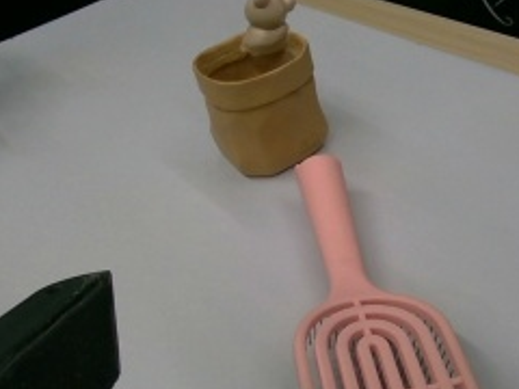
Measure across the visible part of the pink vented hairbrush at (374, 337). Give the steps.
True span ≈ 7.0 cm
Edge pixels: (294, 351), (447, 325)
Apparent span = sqrt((447 - 294)^2 + (351 - 325)^2) = 155 px
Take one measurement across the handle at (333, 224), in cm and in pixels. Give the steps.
True span ≈ 2.1 cm
Edge pixels: (315, 229), (350, 220)
Apparent span = sqrt((350 - 315)^2 + (229 - 220)^2) = 36 px
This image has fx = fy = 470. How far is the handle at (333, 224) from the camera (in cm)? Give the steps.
Distance = focal length * true span / apparent span = 470 * 2.1 / 36 = 27.4 cm
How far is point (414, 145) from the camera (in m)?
0.34
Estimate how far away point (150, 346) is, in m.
0.26
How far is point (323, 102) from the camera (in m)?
0.39
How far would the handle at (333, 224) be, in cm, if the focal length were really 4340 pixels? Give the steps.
Distance = focal length * true span / apparent span = 4340 * 2.1 / 36 = 253.2 cm
